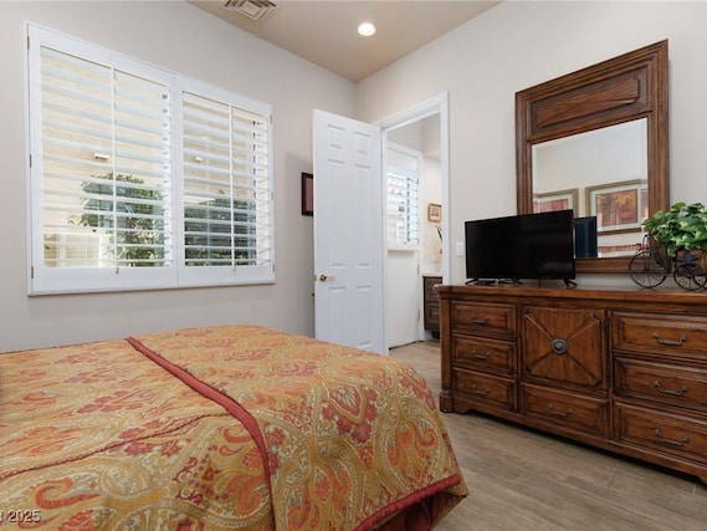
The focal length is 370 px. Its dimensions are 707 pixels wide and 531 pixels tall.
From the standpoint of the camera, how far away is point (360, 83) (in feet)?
13.7

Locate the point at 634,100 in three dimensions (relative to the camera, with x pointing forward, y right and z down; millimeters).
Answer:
(2199, 1713, -1007)

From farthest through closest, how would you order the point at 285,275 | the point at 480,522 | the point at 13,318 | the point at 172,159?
the point at 285,275
the point at 172,159
the point at 13,318
the point at 480,522

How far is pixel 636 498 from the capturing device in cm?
162

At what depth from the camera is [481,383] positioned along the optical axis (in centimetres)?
251

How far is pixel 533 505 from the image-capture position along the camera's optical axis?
5.25 ft

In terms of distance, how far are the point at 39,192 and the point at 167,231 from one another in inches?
29.5

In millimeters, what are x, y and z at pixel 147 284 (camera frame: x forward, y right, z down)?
(2757, -1489, 135)

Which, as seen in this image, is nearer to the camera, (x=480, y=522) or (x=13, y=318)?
(x=480, y=522)

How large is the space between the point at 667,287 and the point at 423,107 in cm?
244

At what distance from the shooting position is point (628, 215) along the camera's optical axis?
2.25 m

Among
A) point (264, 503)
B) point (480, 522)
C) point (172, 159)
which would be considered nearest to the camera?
point (264, 503)

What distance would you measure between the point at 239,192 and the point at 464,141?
6.53ft

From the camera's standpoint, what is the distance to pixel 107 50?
8.60 feet

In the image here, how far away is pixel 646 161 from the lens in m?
2.17

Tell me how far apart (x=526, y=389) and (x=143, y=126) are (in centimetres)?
318

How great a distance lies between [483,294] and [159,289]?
2.35m

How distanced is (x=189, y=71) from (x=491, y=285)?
2.87 m

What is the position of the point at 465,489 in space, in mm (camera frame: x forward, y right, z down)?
(1353, 413, 823)

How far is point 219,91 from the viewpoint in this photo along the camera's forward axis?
315 cm

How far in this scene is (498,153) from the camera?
9.53ft

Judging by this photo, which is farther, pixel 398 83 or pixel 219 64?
pixel 398 83

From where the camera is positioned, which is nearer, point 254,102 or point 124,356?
point 124,356
